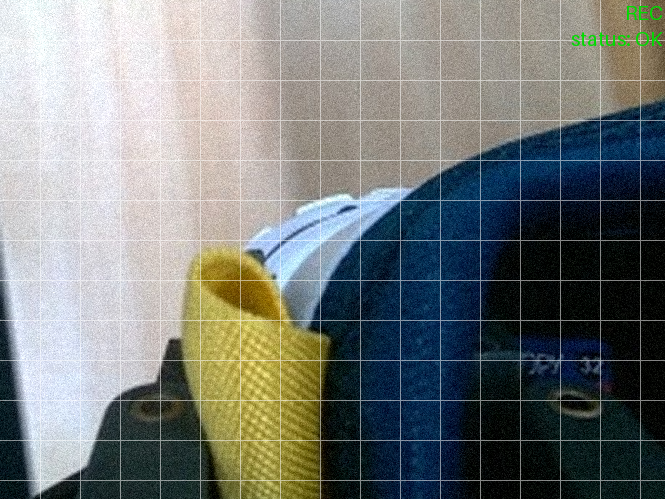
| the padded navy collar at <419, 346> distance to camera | 2.8 in. |
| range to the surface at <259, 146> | 11.6 in. |
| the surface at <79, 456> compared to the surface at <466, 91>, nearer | The surface at <79, 456>. |
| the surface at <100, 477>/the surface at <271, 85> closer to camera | The surface at <100, 477>. |
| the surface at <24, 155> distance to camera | 10.4 in. |
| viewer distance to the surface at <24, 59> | 10.5 in. |
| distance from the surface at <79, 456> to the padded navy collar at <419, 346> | 9.3 in. |
